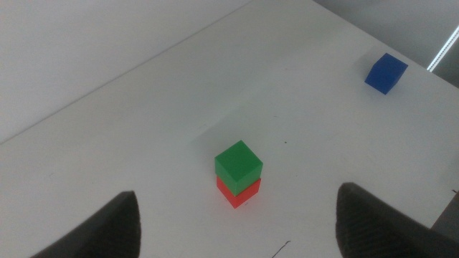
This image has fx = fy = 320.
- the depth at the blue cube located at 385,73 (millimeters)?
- 627 millimeters
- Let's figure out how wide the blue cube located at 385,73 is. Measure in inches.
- 2.1 inches
